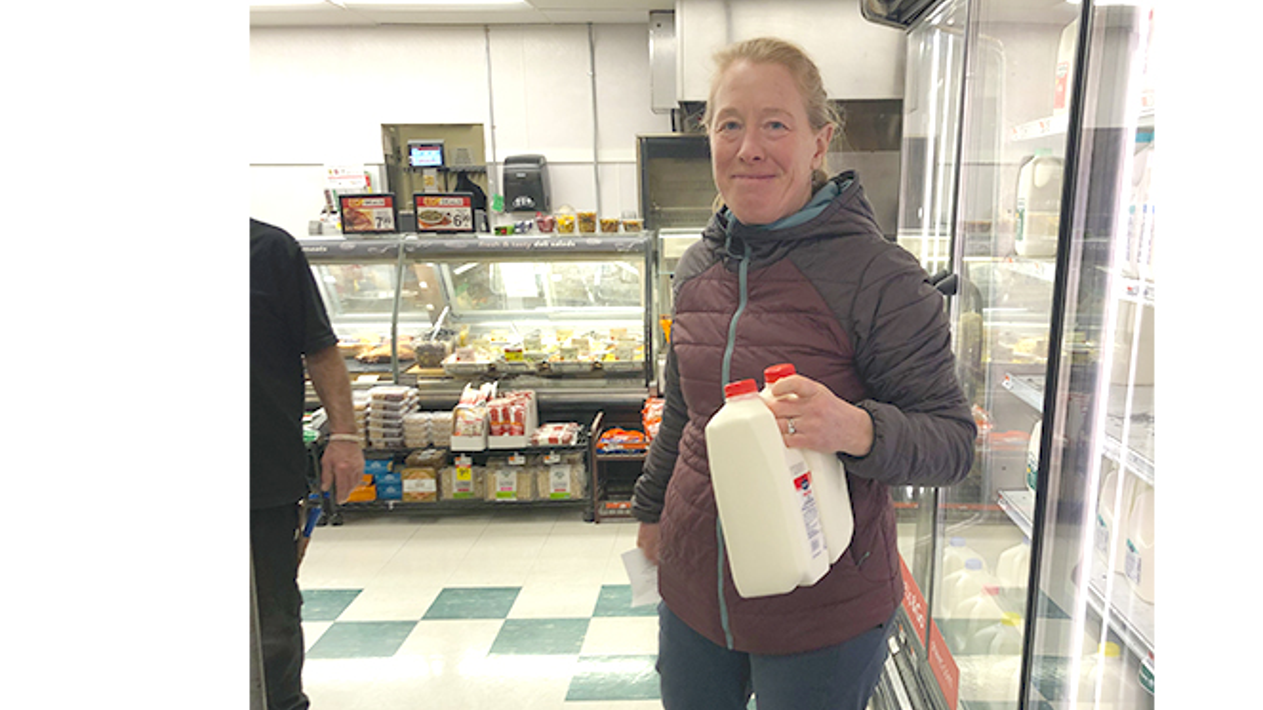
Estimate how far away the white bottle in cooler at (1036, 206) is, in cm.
223.0
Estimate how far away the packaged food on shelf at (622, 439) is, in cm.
543.0
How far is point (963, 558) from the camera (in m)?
2.904
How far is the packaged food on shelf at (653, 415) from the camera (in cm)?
525.0
